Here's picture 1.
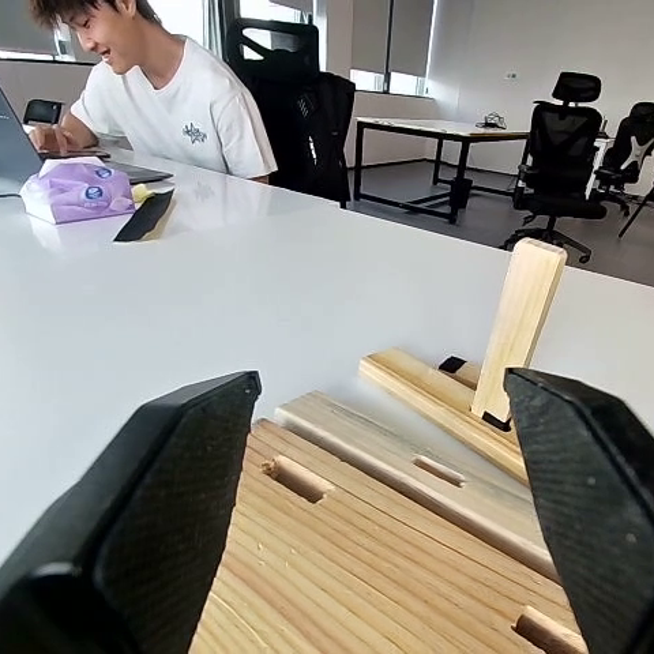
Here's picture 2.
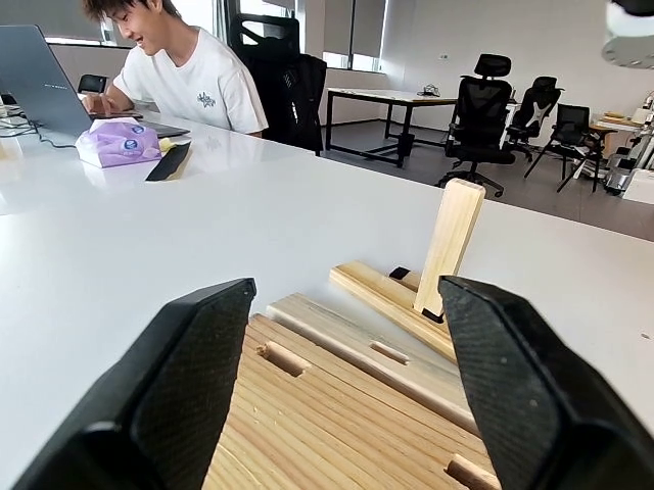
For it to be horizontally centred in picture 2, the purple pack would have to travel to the right.
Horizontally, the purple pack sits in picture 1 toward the left.
